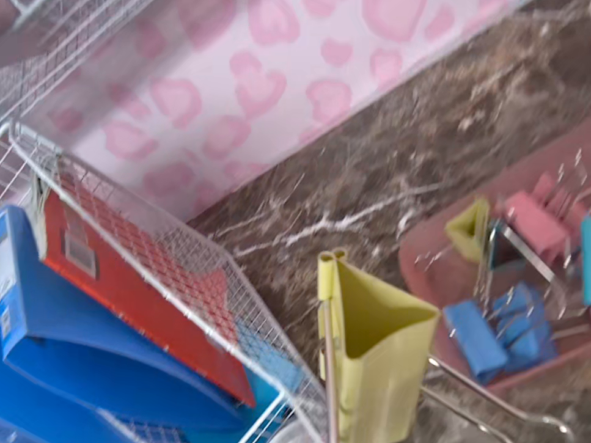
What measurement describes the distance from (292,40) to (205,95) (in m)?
0.122

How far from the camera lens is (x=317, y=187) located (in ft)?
1.596

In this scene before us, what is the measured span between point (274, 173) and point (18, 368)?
35.8 centimetres

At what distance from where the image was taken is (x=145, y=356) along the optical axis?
29.1 cm

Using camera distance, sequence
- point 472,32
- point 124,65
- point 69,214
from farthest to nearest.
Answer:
1. point 124,65
2. point 472,32
3. point 69,214

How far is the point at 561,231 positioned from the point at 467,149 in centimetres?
13.5

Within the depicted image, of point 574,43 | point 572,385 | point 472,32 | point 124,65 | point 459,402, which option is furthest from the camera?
point 124,65

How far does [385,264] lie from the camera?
1.254ft

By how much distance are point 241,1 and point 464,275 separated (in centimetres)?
33.8

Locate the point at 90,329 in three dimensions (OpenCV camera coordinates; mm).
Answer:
(-131, 66, 270)

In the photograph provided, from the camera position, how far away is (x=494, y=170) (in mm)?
360

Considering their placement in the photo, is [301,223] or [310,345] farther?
[301,223]

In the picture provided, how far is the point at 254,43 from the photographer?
0.481m

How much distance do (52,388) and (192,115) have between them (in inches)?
13.93

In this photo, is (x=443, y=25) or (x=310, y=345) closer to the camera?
(x=310, y=345)

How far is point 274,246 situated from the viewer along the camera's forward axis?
1.593ft

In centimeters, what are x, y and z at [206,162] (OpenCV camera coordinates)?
(-12.0, -7.3, 58.7)

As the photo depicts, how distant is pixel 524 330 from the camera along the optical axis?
26.7 cm

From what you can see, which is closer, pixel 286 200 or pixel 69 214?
pixel 69 214

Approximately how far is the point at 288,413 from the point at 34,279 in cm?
19.7

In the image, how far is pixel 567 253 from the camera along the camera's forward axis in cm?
28.5

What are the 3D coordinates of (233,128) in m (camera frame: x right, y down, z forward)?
(-0.077, -0.110, 0.554)

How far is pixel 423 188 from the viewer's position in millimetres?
397
